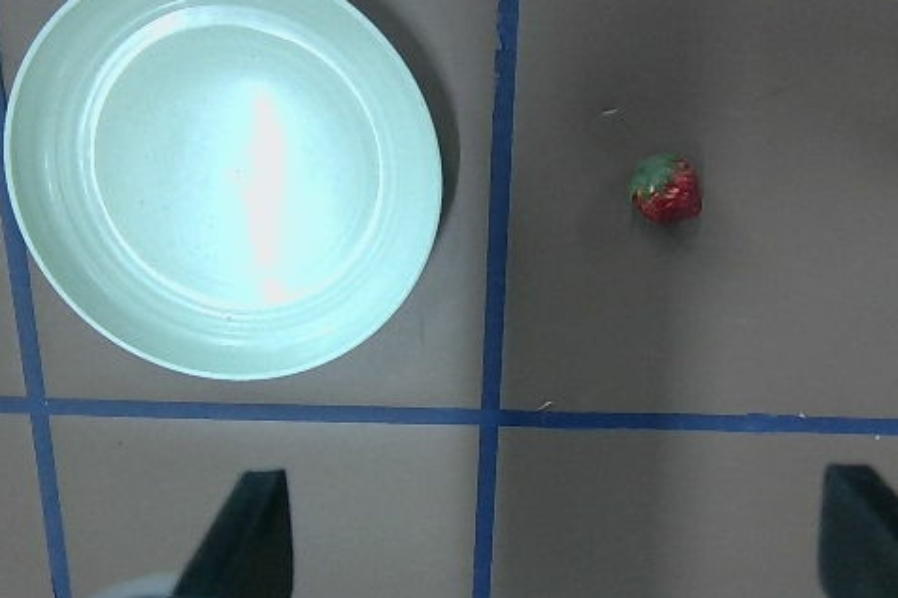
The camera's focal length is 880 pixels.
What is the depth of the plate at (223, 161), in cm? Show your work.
Physical span ≈ 19.9 cm
Edge pixels: (61, 6), (381, 326)
Span in pixels = √((381 − 61)² + (326 − 6)²) = 453 px
Depth = focal length × physical span ÷ span in pixels = 880 × 19.9 ÷ 453 = 38.7 cm
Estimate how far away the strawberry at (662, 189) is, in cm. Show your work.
Physical span ≈ 3.2 cm
Edge pixels: (630, 195), (698, 183)
Span in pixels = √((698 − 630)² + (195 − 183)²) = 69 px
Depth = focal length × physical span ÷ span in pixels = 880 × 3.2 ÷ 69 = 40.8 cm
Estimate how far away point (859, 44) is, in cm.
41.3
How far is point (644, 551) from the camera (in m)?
0.499
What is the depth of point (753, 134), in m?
0.426
